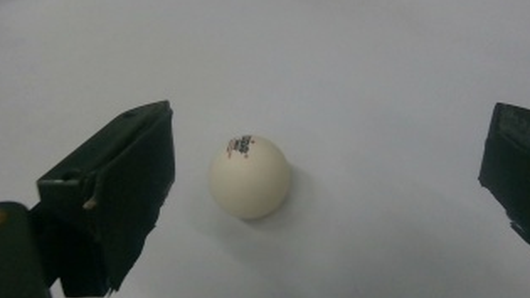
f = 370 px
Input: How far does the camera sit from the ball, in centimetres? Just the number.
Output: 16.3
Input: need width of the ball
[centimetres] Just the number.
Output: 3.7
